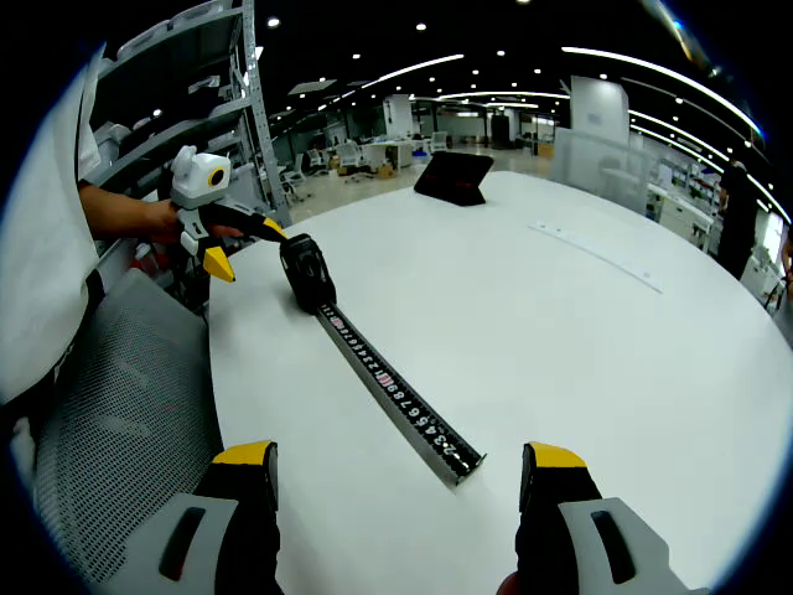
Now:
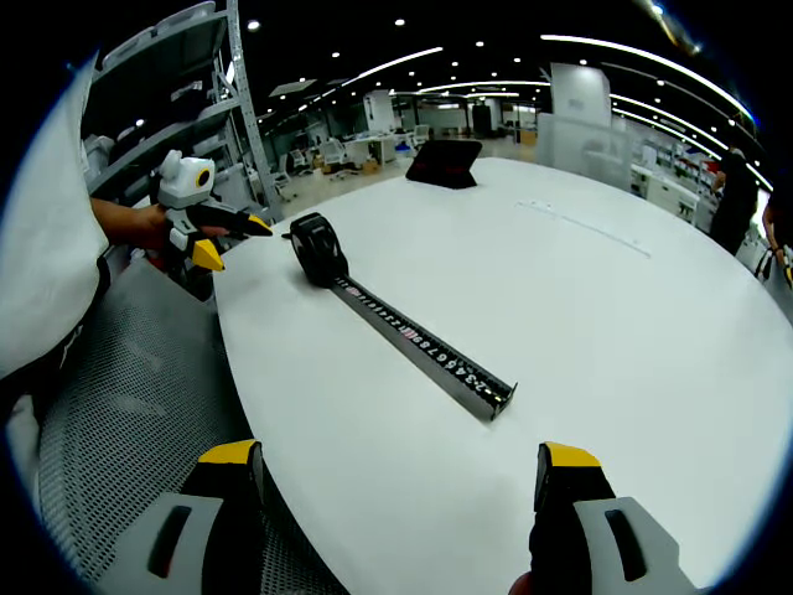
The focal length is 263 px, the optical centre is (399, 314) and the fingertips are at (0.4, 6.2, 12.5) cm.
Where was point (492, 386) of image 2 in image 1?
[461, 450]
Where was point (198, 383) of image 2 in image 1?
[182, 403]
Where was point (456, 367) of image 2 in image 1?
[427, 425]
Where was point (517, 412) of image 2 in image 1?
[484, 479]
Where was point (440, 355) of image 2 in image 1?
[413, 409]
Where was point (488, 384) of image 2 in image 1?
[458, 448]
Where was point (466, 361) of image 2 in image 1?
[438, 419]
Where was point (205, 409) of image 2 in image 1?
[186, 431]
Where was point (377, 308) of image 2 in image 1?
[357, 345]
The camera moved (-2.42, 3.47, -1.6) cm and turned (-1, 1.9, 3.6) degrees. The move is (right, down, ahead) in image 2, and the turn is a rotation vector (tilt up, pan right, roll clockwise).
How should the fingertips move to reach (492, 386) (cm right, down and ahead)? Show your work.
Match in image 1: (461, 450)
Lens distortion: too large to triangulate
Depth ≈ 17.3 cm
Right of the camera ≈ 6.6 cm
Down from the camera ≈ 5.1 cm
From the fingertips = (right, down, depth) - fingertips = (6.6, 5.1, 17.3) - (0.4, 6.2, 12.5) = (6.2, -1.1, 4.8) cm
If I closed now, would that point be between the fingertips? no
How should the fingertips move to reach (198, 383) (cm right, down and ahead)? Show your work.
Match in image 1: (182, 403)
Lens distortion: too large to triangulate
Depth ≈ 21.1 cm
Right of the camera ≈ -21.2 cm
Down from the camera ≈ 7.3 cm
From the fingertips = (right, down, depth) - fingertips = (-21.2, 7.3, 21.1) - (0.4, 6.2, 12.5) = (-21.6, 1.1, 8.6) cm
If I closed now, would that point be between the fingertips? no
